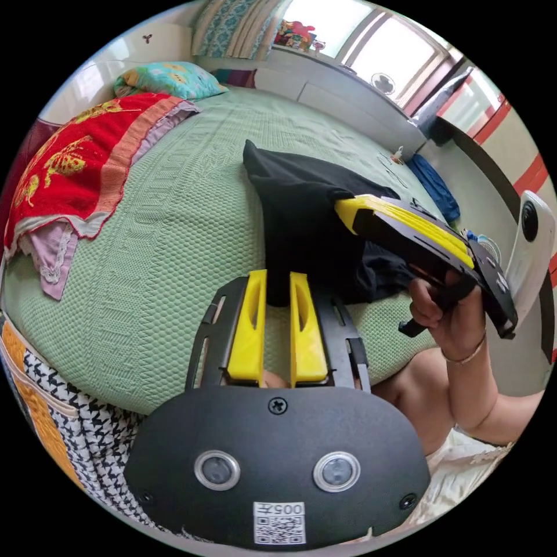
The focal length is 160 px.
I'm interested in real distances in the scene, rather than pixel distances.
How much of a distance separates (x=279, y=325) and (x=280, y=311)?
0.66 inches

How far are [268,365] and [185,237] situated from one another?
0.195m

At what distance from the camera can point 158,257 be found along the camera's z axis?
17.1 centimetres

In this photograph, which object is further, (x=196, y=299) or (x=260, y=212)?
(x=260, y=212)

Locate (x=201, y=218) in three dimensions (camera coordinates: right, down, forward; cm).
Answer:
(-11.1, -9.1, 20.4)

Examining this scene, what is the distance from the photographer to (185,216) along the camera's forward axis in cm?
19.8

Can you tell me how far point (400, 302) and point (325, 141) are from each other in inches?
23.55

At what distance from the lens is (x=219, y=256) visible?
7.86 inches

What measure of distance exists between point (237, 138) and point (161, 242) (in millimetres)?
350

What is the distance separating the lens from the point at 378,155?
0.742 m

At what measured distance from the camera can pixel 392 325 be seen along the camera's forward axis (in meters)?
0.268

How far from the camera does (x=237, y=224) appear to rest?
217 millimetres

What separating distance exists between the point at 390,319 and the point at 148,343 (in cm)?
38.3

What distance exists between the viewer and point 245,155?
0.267 meters

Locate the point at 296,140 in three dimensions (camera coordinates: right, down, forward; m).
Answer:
(0.053, -0.445, 0.391)

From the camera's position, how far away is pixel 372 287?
0.846ft

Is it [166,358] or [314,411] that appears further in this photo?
[166,358]

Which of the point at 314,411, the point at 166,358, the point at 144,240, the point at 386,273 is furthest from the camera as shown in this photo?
the point at 386,273

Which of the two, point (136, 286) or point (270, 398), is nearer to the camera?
point (270, 398)

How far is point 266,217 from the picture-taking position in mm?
223

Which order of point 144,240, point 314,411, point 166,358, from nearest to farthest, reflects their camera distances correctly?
point 314,411 < point 166,358 < point 144,240

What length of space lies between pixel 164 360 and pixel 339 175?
49.4 centimetres

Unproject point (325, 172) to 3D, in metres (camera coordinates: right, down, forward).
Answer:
(0.109, -0.264, 0.329)
